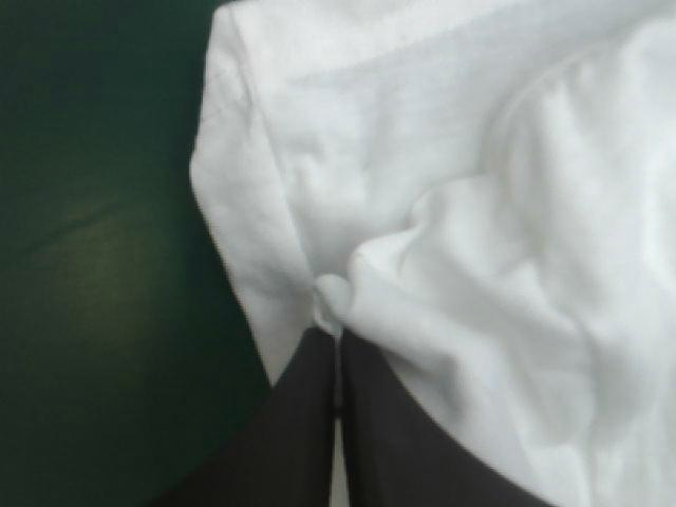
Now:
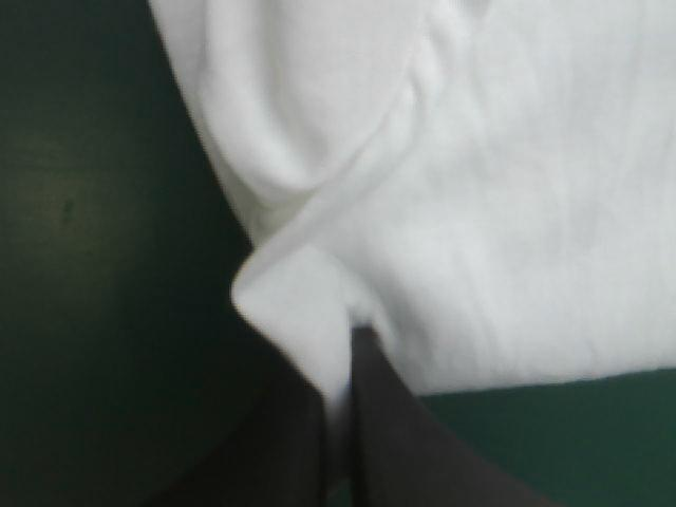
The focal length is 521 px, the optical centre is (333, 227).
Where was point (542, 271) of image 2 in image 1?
out of view
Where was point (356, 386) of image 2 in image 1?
on the gripper
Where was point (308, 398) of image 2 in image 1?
on the gripper
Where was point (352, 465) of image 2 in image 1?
on the gripper
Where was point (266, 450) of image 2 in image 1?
on the gripper
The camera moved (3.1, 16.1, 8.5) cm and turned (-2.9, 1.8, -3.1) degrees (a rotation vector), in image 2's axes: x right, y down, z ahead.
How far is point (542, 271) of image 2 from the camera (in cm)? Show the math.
Match in image 1: out of view, so can't triangulate
Depth: about 11.6 cm
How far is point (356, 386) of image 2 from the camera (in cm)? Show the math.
Match in image 1: it moves with the camera, so can't triangulate
Depth: about 9.0 cm
